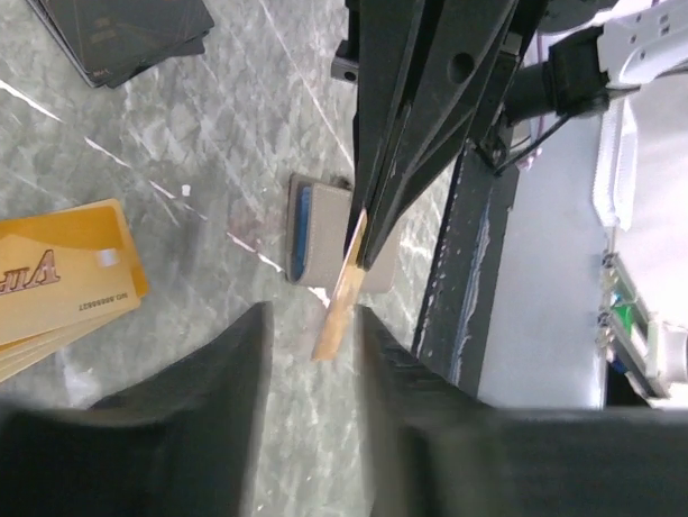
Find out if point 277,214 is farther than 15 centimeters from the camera yes
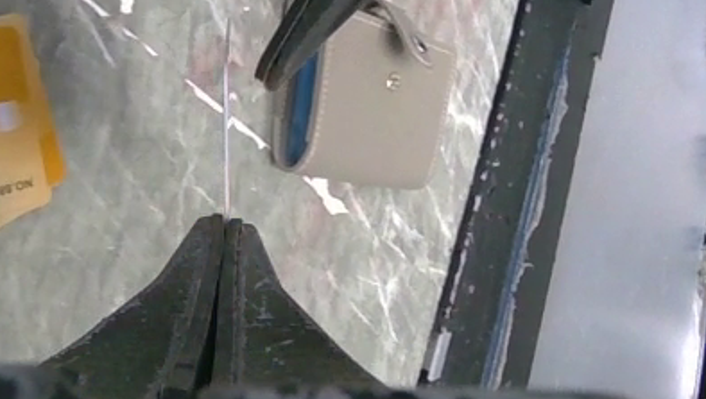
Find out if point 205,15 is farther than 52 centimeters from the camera no
